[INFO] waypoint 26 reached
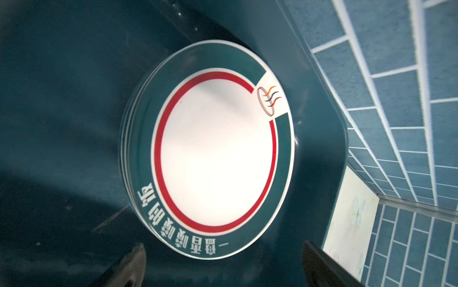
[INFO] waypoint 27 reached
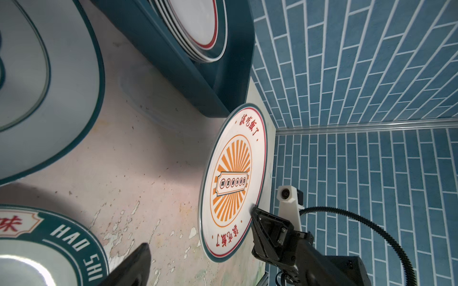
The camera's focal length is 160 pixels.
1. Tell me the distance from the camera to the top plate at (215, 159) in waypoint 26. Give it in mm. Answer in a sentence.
From where the picture was taken, the top plate at (215, 159) in waypoint 26 is about 156 millimetres away.
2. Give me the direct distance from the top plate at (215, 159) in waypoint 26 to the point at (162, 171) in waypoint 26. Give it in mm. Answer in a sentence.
The distance of the top plate at (215, 159) in waypoint 26 from the point at (162, 171) in waypoint 26 is about 52 millimetres.
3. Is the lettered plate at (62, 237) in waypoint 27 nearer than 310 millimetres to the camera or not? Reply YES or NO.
YES
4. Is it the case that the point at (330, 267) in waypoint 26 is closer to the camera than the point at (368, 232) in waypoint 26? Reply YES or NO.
YES
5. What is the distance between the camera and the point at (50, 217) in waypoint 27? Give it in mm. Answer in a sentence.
The scene depth at the point at (50, 217) in waypoint 27 is 127 millimetres.
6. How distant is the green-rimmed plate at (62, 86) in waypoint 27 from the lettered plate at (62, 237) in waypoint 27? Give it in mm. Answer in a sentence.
Taking depth into account, the lettered plate at (62, 237) in waypoint 27 and the green-rimmed plate at (62, 86) in waypoint 27 are 124 millimetres apart.
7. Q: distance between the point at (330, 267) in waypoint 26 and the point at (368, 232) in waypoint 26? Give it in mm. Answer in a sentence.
A string stretched from the point at (330, 267) in waypoint 26 to the point at (368, 232) in waypoint 26 would measure 762 millimetres.
